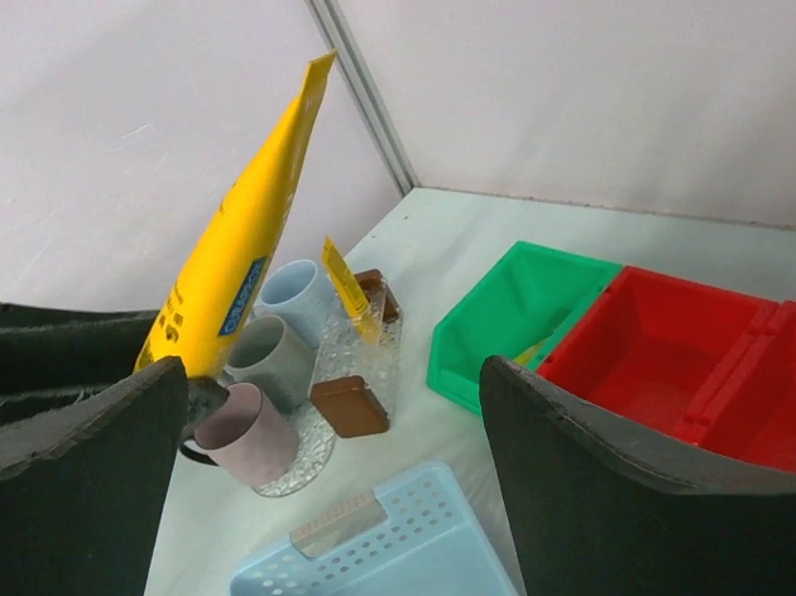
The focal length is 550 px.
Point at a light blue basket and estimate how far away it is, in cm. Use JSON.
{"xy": [397, 549], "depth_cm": 47.0}
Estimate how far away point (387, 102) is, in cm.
85.8
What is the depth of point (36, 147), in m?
0.64
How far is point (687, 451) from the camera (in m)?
0.08
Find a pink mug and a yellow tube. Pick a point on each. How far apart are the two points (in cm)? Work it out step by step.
Pink mug: at (248, 438), depth ≈ 55.5 cm
Yellow tube: at (223, 274), depth ≈ 15.5 cm
Offset across the image ≈ 15.5 cm
Depth offset = 55.5 − 15.5 = 40.0 cm
Distance = √(offset across the image² + depth offset²) = √(15.5² + 40.0²) = 42.9 cm
